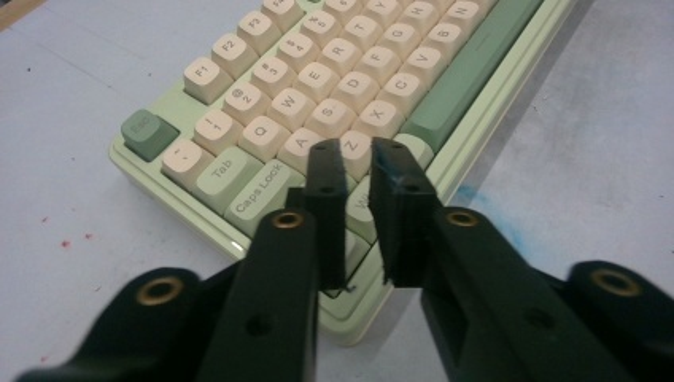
**Between the point at (x=577, y=77) and the point at (x=334, y=319), how far is it?
(1) 0.170 m (2) 0.033 m (3) 0.057 m (4) 0.099 m**
(1) 0.170 m

**The point at (x=229, y=180) vs the point at (x=577, y=77): is the first one farther from the camera?
(1) No (2) Yes**
(1) No

**Depth estimate for the point at (x=434, y=215), please.
(1) 0.045 m (2) 0.142 m (3) 0.080 m (4) 0.025 m**
(3) 0.080 m

**Which has the lower depth value, the point at (x=334, y=319) or the point at (x=10, y=140)?
(1) the point at (x=10, y=140) (2) the point at (x=334, y=319)**
(2) the point at (x=334, y=319)

**I need to know: is the point at (x=11, y=102) over 0.56 m from the camera?
(1) Yes (2) No**
(2) No

**Please verify whether the lens is less than 0.064 m from the point at (x=353, y=96).
(1) Yes (2) No**
(2) No

**How far off is the point at (x=229, y=180) from the point at (x=353, y=96)?
(1) 0.126 m (2) 0.016 m (3) 0.064 m (4) 0.032 m**
(3) 0.064 m

